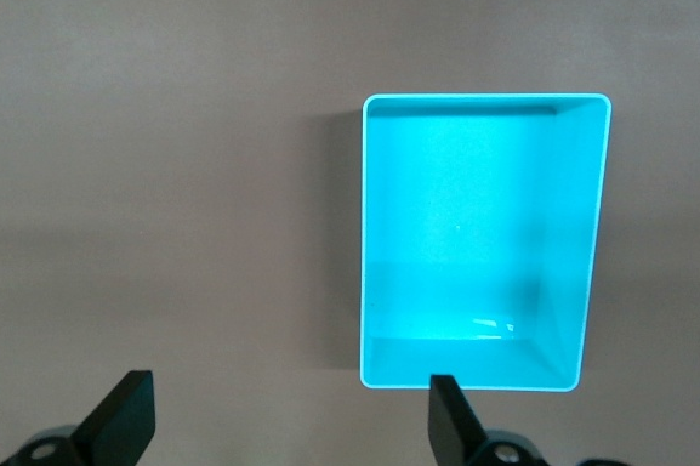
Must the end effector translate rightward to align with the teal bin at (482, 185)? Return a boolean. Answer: True
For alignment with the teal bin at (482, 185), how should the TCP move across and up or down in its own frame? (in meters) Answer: Right: 0.196 m / up: 0.046 m.
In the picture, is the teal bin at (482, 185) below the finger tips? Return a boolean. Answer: False.
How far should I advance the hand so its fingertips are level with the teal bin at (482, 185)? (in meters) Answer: About 0.390 m.
